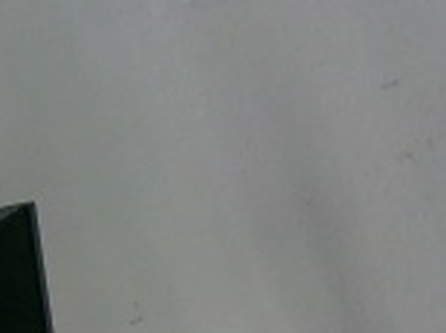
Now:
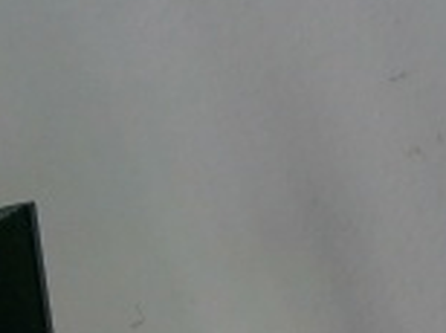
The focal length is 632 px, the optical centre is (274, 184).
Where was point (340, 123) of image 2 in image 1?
[333, 127]
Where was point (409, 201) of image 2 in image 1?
[400, 203]
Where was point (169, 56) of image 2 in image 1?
[168, 61]
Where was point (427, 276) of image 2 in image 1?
[416, 276]
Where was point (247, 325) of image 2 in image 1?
[242, 323]
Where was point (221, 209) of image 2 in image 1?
[218, 211]
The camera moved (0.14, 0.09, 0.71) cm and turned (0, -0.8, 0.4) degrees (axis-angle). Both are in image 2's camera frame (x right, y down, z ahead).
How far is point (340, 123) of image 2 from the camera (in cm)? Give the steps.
Match in image 1: (333, 127)
Lens distortion: small
Corrected for the turn = (333, 127) rotated by (0, 0.8, -0.4) degrees = (342, 126)
Shift in y = 126 − 123 = 3 px, too small to triangulate
Depth by eye ≈ 22.9 cm
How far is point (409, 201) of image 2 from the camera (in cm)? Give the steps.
Match in image 1: (400, 203)
Lens distortion: small
Corrected for the turn = (400, 203) rotated by (0, 0.8, -0.4) degrees = (409, 202)
Shift in y = 202 − 201 = 1 px, too small to triangulate
Depth by eye ≈ 22.8 cm
